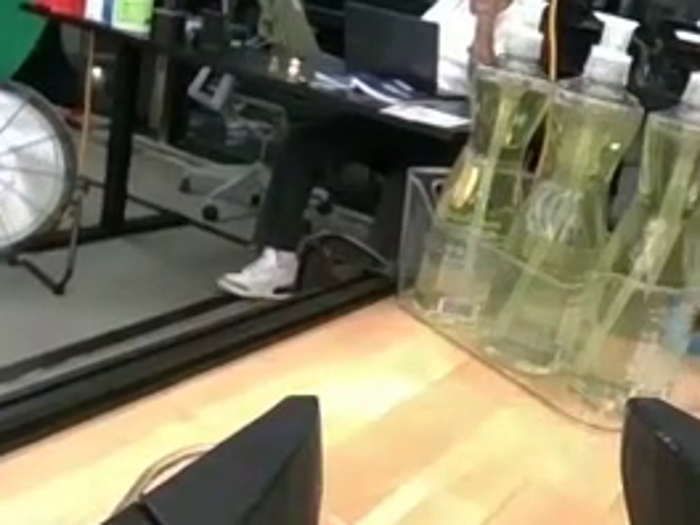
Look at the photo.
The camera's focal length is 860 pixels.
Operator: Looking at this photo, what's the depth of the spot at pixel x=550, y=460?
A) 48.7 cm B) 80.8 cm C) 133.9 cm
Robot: A
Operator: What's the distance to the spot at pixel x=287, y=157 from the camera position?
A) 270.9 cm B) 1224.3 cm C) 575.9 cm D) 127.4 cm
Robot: A
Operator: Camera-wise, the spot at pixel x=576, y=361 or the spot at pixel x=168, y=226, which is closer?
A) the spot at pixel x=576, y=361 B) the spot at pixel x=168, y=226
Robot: A
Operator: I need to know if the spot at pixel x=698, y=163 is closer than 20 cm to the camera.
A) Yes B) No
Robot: B
